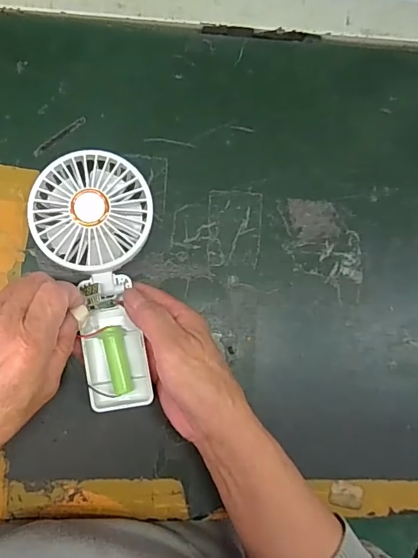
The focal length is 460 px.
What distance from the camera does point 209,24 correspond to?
15.20 inches

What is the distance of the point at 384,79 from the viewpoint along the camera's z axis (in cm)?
43.1

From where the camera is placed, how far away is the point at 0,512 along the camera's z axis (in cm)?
31.8

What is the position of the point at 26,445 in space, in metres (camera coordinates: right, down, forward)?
(-0.140, 0.126, 0.331)

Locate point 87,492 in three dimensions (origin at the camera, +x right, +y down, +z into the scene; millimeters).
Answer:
(-94, 160, 337)

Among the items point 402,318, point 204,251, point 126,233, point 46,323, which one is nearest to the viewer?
point 46,323

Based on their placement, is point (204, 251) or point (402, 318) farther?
point (402, 318)

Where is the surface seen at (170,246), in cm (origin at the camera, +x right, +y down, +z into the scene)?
(-3.5, -2.7, 37.1)

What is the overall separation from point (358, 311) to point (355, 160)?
0.130 metres

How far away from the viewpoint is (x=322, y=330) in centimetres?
39.9

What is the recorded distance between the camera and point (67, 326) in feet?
0.962

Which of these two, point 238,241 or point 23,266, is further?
point 238,241

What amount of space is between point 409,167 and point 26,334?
0.354 metres

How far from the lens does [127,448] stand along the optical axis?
351 millimetres

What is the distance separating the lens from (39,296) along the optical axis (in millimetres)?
272

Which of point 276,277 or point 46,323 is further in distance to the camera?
point 276,277

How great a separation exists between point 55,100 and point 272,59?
0.189m

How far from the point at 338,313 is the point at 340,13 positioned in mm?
258

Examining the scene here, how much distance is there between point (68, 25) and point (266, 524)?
404mm

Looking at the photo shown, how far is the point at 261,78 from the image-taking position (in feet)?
1.315

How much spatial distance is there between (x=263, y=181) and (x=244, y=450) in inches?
8.46

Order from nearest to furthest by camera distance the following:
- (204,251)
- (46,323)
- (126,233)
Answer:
(46,323)
(126,233)
(204,251)

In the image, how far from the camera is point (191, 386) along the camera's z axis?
28.9 centimetres
